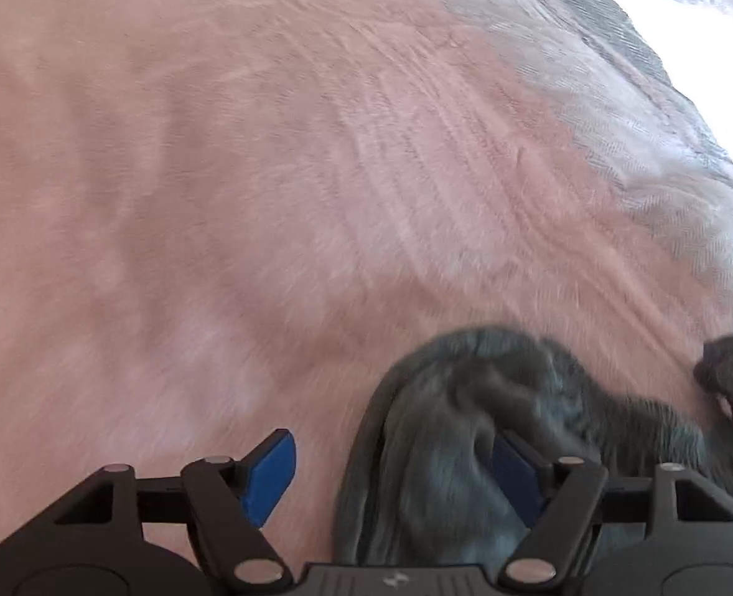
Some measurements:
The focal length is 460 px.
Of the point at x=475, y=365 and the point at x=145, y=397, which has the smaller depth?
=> The point at x=145, y=397
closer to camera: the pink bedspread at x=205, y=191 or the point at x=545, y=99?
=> The pink bedspread at x=205, y=191
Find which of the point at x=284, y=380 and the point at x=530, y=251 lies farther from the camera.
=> The point at x=530, y=251
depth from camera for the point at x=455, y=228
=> 241 millimetres
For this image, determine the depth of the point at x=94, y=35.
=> 254 millimetres
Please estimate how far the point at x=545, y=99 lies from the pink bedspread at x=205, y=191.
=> 287 millimetres
